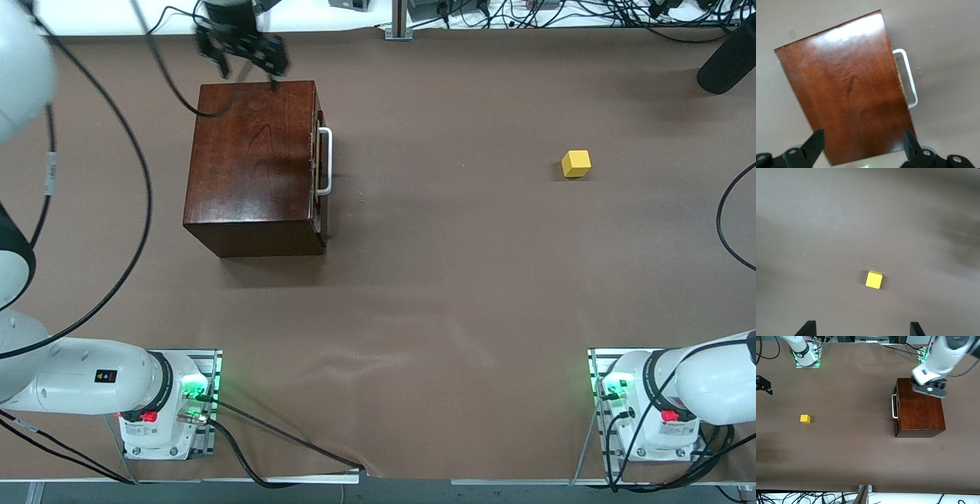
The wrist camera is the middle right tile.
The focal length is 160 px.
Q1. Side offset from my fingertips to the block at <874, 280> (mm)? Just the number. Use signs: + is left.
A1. -13

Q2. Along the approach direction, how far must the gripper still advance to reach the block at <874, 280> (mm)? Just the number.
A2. 389

